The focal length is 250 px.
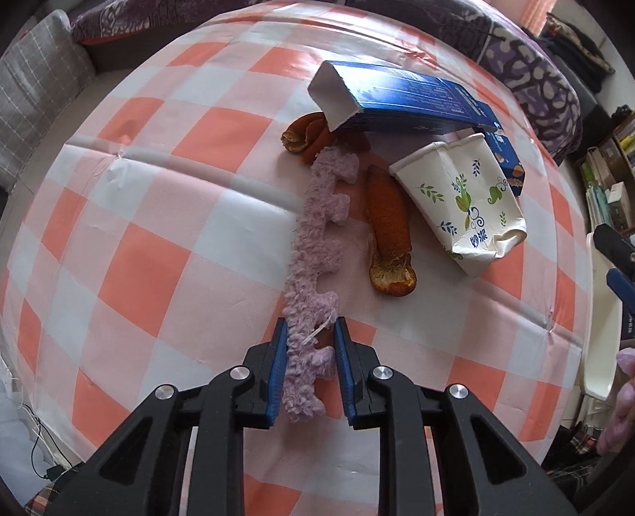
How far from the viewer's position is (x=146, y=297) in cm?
12.0

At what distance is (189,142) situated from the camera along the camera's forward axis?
0.149 meters

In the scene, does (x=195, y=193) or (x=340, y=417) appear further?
(x=195, y=193)

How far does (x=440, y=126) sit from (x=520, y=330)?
0.160 m

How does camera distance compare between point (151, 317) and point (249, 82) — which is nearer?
point (151, 317)

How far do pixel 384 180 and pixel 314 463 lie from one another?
0.165 metres

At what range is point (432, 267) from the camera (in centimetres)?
14.2

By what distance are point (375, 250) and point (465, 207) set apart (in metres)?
0.061

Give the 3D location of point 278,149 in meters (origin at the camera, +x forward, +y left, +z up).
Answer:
(0.153, 0.026, 0.072)

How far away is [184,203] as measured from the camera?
0.450 ft

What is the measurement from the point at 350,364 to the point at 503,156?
209 mm

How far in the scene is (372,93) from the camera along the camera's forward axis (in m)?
0.106

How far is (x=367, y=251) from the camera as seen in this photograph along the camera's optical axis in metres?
0.141

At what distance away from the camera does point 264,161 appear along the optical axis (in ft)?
0.492

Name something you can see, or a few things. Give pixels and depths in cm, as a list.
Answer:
- crushed paper cup (462, 203): 12.4 cm
- checked tablecloth (154, 199): 13.6 cm
- long fuzzy purple strip (316, 240): 13.0 cm
- orange peel (387, 228): 12.7 cm
- open blue carton (402, 98): 11.2 cm

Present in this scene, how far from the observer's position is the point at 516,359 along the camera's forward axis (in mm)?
132

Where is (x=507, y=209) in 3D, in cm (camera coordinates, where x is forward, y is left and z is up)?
(12.8, -12.5, 3.3)

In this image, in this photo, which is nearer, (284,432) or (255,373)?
(255,373)
